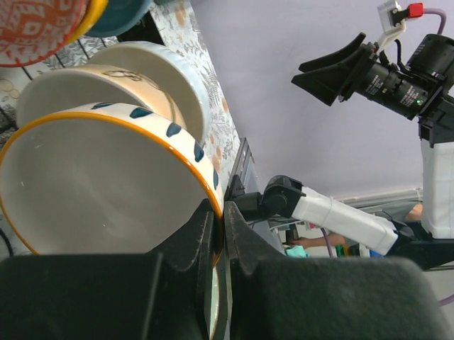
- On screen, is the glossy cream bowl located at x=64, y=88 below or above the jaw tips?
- Above
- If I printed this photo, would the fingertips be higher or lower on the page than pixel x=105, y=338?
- Higher
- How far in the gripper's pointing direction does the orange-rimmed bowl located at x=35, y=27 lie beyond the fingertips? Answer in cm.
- Approximately 7.7 centimetres
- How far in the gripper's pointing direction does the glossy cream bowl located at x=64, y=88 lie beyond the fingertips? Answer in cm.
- Approximately 6.0 centimetres
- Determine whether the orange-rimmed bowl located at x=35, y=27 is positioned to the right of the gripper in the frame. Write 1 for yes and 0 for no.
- 0
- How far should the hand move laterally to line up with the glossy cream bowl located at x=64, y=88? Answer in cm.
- 9.2 centimetres left
